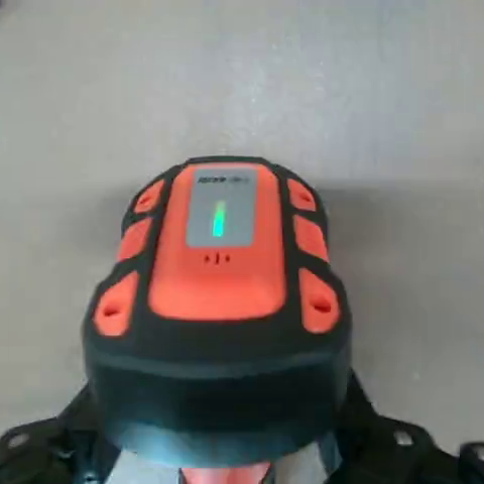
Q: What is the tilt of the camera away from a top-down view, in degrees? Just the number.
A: 12
